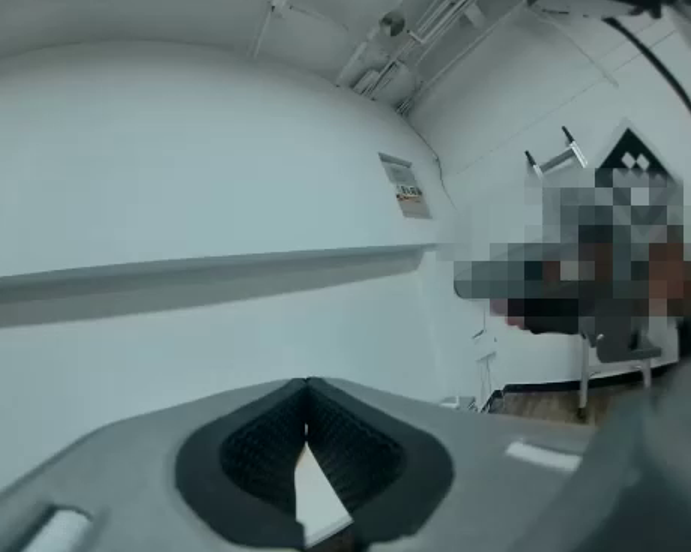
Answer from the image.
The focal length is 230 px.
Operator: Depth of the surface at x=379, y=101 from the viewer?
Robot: 187.5cm
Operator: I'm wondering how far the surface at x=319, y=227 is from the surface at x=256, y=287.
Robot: 38.5cm
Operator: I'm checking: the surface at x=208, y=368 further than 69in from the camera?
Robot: Nope
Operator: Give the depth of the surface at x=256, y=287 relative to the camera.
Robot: 90.2cm
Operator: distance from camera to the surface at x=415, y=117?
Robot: 206.6cm
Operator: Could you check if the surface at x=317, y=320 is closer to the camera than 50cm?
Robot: Nope
